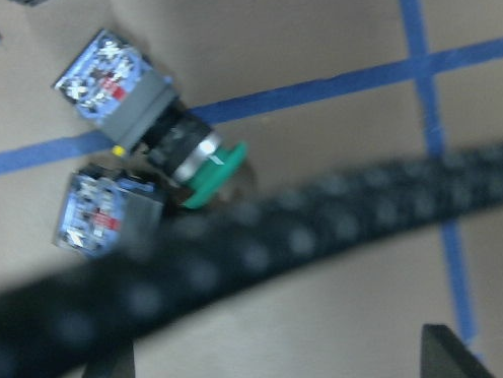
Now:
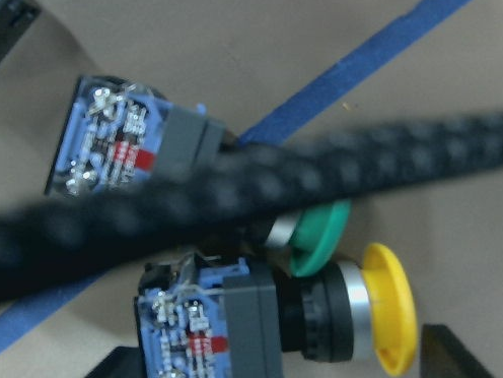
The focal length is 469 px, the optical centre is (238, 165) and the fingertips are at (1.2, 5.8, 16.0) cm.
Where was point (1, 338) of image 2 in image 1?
out of view
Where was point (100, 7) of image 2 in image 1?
out of view
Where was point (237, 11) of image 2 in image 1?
[219, 30]
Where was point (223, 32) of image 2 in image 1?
[205, 38]
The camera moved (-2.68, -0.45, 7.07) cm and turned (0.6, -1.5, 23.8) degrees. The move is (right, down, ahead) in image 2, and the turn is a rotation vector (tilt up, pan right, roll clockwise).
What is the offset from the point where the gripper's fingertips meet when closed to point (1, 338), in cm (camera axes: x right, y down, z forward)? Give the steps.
Match in image 1: out of view, so can't triangulate
Depth by eye ≈ 15.4 cm
Right of the camera = (x - centre x) × depth / focal length = (1 - 238) × 15.4 / 469 = -7.8 cm
Down from the camera = (y - centre y) × depth / focal length = (338 - 165) × 15.4 / 469 = 5.7 cm
Offset = (right, down, depth) - fingertips = (-7.8, 5.7, 15.4) - (1.2, 5.8, 16.0) = (-9.0, -0.1, -0.6) cm
Between the fingers? no
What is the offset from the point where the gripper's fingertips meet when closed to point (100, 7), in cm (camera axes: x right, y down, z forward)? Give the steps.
Match in image 1: out of view, so can't triangulate
Depth by eye ≈ 14.4 cm
Right of the camera = (x - centre x) × depth / focal length = (100 - 238) × 14.4 / 469 = -4.2 cm
Down from the camera = (y - centre y) × depth / focal length = (7 - 165) × 14.4 / 469 = -4.9 cm
Offset = (right, down, depth) - fingertips = (-4.2, -4.9, 14.4) - (1.2, 5.8, 16.0) = (-5.4, -10.7, -1.6) cm
Between the fingers? no
